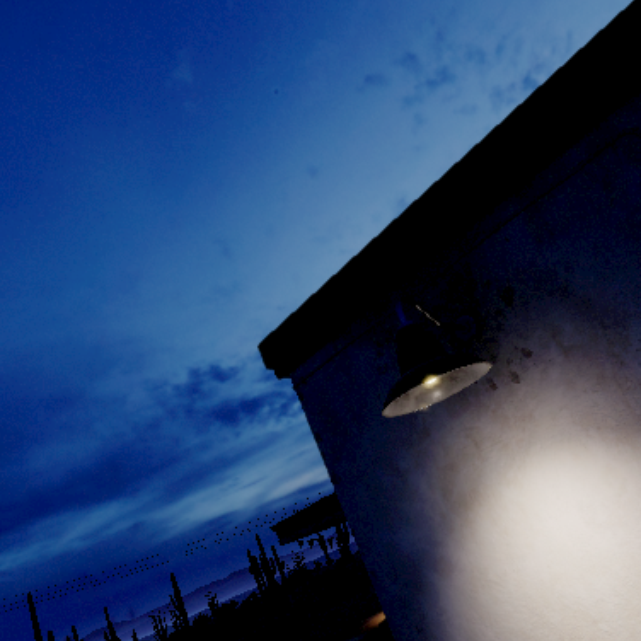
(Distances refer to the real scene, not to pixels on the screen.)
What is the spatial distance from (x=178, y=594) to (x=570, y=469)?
6869 centimetres

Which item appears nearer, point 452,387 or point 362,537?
point 452,387

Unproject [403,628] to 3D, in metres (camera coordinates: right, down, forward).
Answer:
(0.46, 1.66, 2.73)

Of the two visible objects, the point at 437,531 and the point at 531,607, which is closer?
the point at 531,607

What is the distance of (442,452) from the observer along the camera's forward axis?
262cm

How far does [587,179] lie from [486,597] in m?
1.91

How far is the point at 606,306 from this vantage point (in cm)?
214

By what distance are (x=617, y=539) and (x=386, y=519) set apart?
1.18 metres

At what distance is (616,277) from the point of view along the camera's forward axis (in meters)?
2.12

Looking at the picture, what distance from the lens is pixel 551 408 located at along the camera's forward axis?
2262 millimetres

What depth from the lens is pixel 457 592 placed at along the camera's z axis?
2.52 m

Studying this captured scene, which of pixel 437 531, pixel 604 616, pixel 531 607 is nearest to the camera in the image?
pixel 604 616

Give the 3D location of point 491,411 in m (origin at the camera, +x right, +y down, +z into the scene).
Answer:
(0.81, 0.43, 2.45)

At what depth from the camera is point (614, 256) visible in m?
2.13

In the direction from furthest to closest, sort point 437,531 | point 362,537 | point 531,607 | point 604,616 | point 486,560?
point 362,537
point 437,531
point 486,560
point 531,607
point 604,616

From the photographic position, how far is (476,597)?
8.03ft

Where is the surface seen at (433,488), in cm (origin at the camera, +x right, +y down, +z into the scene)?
(59, 86, 265)

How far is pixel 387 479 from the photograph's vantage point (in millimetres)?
2850

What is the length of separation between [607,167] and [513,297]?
0.62 meters

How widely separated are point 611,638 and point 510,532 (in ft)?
1.84

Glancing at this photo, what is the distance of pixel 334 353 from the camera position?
3126mm

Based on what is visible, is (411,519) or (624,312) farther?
(411,519)

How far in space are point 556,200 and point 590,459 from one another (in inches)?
43.0
